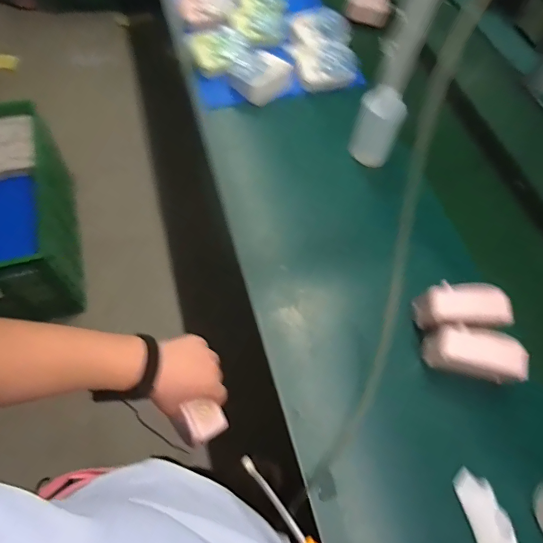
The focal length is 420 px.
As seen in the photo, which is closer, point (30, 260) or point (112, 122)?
point (30, 260)

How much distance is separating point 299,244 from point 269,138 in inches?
11.38

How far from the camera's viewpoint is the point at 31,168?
1.291 m

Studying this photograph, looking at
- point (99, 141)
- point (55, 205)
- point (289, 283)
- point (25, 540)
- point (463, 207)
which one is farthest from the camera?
point (99, 141)

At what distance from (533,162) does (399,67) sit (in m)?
0.529

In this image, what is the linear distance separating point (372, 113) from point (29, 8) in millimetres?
2102

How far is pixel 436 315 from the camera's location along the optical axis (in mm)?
666

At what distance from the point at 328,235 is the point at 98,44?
1.652 m

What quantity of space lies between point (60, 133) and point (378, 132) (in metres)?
1.361

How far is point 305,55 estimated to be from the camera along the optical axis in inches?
39.30

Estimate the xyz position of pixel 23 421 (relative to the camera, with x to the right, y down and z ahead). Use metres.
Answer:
(-0.668, 0.402, 1.138)

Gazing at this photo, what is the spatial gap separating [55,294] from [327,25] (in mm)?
1101

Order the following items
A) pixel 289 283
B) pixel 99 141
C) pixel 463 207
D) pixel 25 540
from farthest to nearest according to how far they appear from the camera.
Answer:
pixel 99 141, pixel 289 283, pixel 463 207, pixel 25 540

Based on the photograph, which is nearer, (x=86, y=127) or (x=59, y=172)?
(x=59, y=172)

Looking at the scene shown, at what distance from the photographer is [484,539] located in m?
0.606

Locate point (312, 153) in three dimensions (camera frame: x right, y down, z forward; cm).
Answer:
(10.4, -30.1, 107.2)

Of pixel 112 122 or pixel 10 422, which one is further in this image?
pixel 112 122

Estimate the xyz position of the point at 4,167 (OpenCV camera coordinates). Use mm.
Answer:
(-841, -327, 1306)

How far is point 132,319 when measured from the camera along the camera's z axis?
1.338 meters

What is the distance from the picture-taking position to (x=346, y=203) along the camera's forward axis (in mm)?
1078

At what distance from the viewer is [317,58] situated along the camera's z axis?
100.1 centimetres

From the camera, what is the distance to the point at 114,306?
4.396 feet

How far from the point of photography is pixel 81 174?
166.4cm
